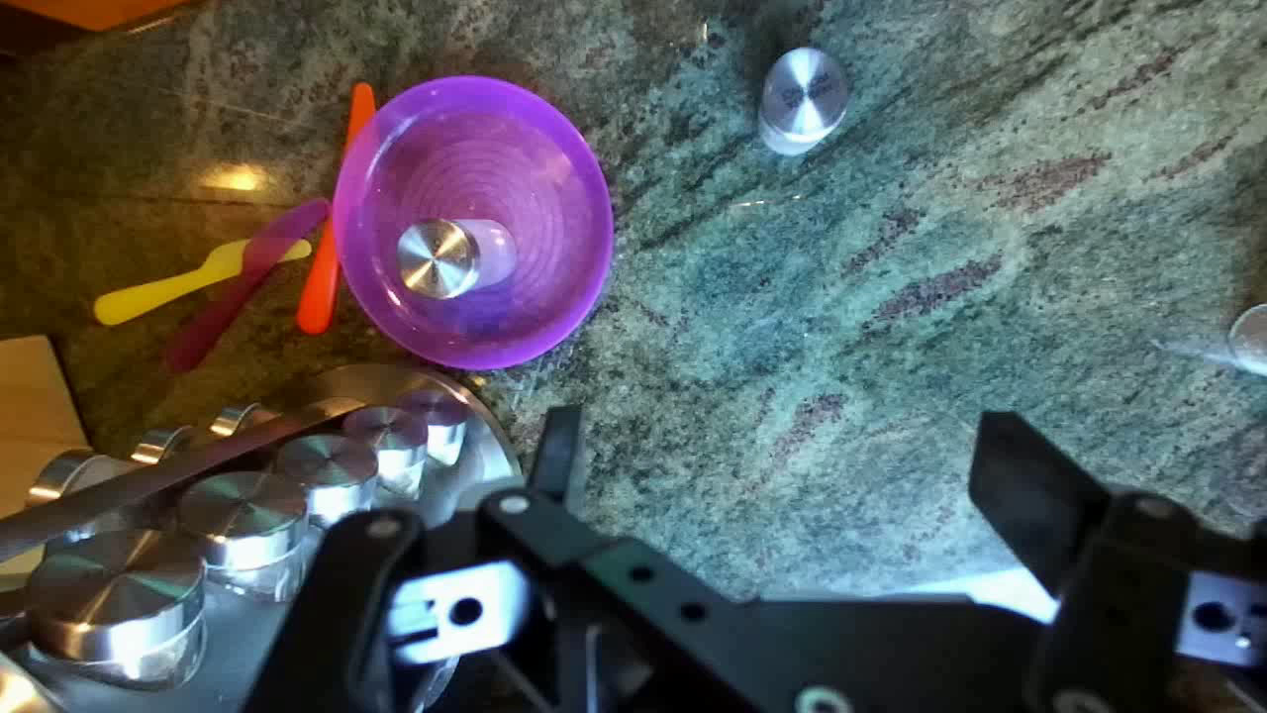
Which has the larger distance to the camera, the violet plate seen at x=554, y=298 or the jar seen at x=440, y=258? The violet plate.
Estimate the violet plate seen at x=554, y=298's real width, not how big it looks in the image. About 7.3 in.
